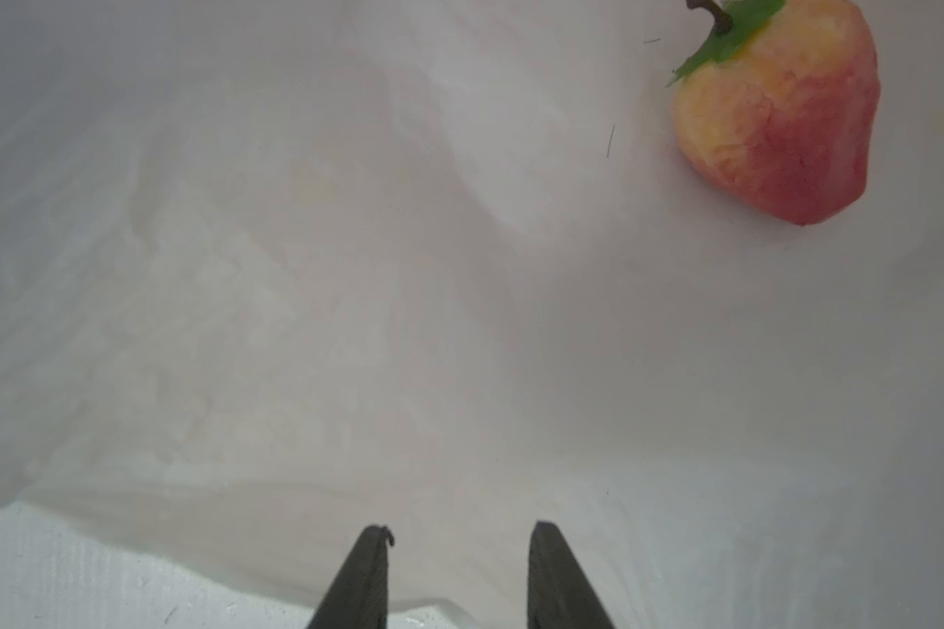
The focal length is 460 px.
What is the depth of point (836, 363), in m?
0.17
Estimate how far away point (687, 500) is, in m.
0.17
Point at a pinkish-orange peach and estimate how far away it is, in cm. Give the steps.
Pixel: (776, 102)
Opposite edges: (740, 49), (865, 185)
Size in pixels = √((865 - 740)² + (185 - 49)²) = 185 px
Actual size ≈ 6.2 cm
Distance = focal length × actual size / size in pixels = 460 × 6.2 / 185 = 15.4 cm
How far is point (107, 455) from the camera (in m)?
0.18
